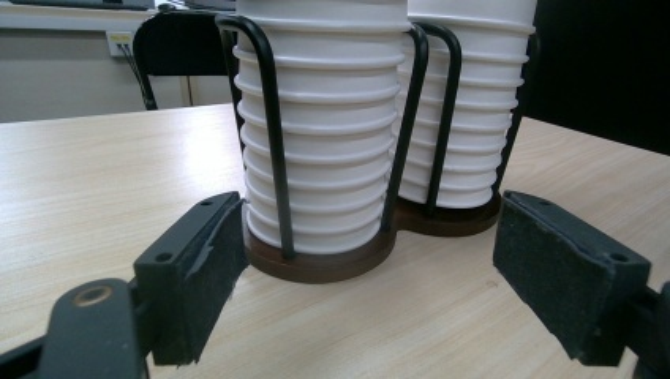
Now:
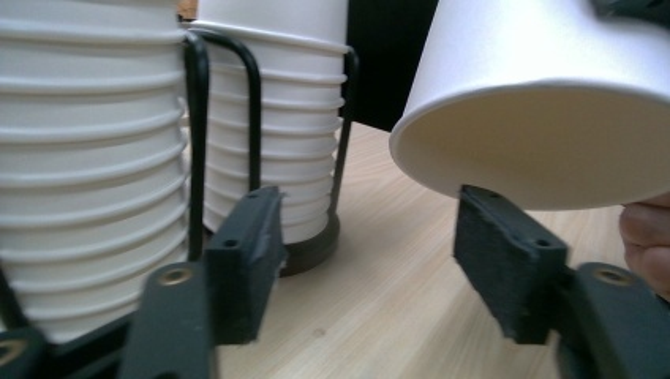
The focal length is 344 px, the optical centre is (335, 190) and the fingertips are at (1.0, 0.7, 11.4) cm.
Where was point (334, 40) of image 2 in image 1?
[523, 21]
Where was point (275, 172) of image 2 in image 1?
[459, 142]
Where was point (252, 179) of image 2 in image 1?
[438, 148]
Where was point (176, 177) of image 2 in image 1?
[388, 139]
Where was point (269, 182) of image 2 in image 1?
[452, 150]
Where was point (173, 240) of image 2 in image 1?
[377, 192]
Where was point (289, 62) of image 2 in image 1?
[485, 44]
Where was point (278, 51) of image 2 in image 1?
[477, 34]
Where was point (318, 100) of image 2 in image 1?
[503, 78]
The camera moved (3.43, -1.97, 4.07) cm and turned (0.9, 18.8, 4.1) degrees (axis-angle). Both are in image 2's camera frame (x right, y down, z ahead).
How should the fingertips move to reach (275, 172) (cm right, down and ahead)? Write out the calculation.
Same point in image 1: (459, 142)
Lens distortion: small
Corrected for the turn = (459, 142) rotated by (-0.9, -18.8, -4.1) degrees = (338, 146)
Shift in x = 338 - 275 = 63 px
Pixels from centre = 338 - 335 = 3 px
Depth = (focal length * move right - pixels from centre * move ahead) / shift = (344 * 3.43 - 3 * 4.07) / 63 = (1179.92 - 12.21) / 63 = 1167.71 / 63 = 18.5 cm
Right of the camera = (x - centre x) * depth / focal length = (275 - 335) * 18.5 / 344 = -3.2 cm
Down from the camera = (y - centre y) * depth / focal length = (172 - 190) * 18.5 / 344 = -1.0 cm
From the fingertips = (right, down, depth) - fingertips = (-3.2, -1.0, 18.5) - (1.0, 0.7, 11.4) = (-4.2, -1.7, 7.1) cm
If I closed now, would that point be between the fingertips? no
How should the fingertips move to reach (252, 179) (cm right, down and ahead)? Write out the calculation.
Same point in image 1: (438, 148)
Lens distortion: small
Corrected for the turn = (438, 148) rotated by (-0.9, -18.8, -4.1) degrees = (319, 152)
Shift in x = 319 - 252 = 67 px
Pixels from centre = 319 - 335 = -16 px
Depth = (focal length * move right - pixels from centre * move ahead) / shift = (344 * 3.43 - (-16) * 4.07) / 67 = (1179.92 - (-65.12)) / 67 = 1245.04 / 67 = 18.6 cm
Right of the camera = (x - centre x) * depth / focal length = (252 - 335) * 18.6 / 344 = -4.5 cm
Down from the camera = (y - centre y) * depth / focal length = (179 - 190) * 18.6 / 344 = -0.6 cm
From the fingertips = (right, down, depth) - fingertips = (-4.5, -0.6, 18.6) - (1.0, 0.7, 11.4) = (-5.5, -1.3, 7.2) cm
If I closed now, would that point be between the fingertips? no
